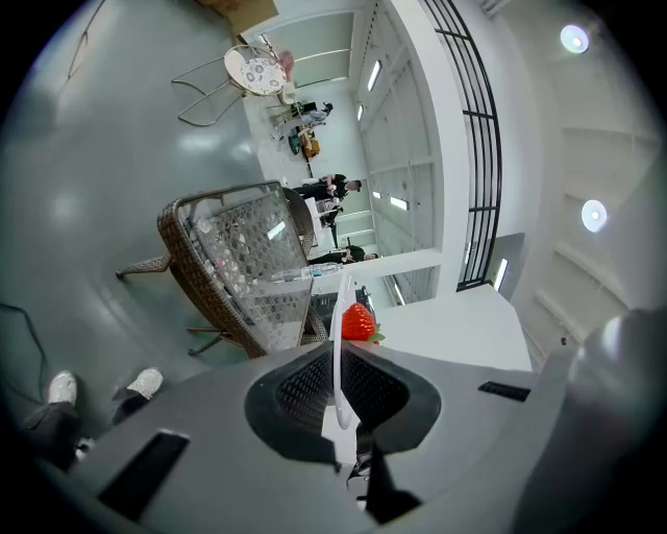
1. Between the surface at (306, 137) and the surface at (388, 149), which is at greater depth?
The surface at (306, 137) is further away.
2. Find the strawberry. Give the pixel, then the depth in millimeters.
(357, 321), 118 millimeters
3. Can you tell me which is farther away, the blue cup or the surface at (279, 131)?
I don't see any blue cup in this image.
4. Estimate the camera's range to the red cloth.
This photo doesn't show any red cloth.
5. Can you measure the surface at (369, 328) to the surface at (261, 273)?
Estimated: 429 millimeters.
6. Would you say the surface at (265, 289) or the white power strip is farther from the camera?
There isn't a white power strip in this view.
